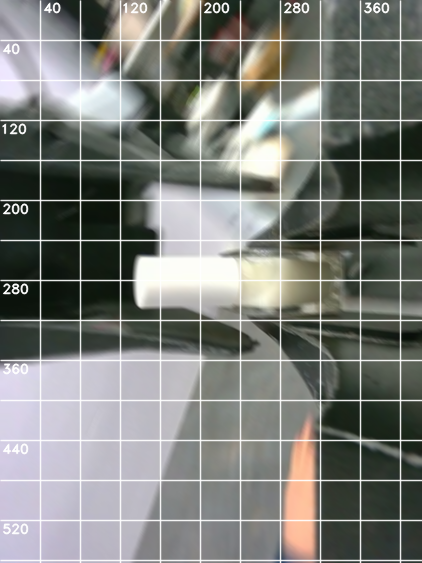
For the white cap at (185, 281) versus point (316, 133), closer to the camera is the white cap at (185, 281).
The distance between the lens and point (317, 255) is eleven centimetres.
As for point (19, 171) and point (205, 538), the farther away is point (205, 538).
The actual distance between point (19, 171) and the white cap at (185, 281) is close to ten centimetres.
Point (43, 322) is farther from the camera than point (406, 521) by eleven centimetres.
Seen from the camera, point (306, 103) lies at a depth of eighty-nine centimetres.
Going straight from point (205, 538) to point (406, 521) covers seventy-one centimetres.
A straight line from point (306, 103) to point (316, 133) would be fourteen centimetres long.
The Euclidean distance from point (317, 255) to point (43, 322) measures eleven centimetres.
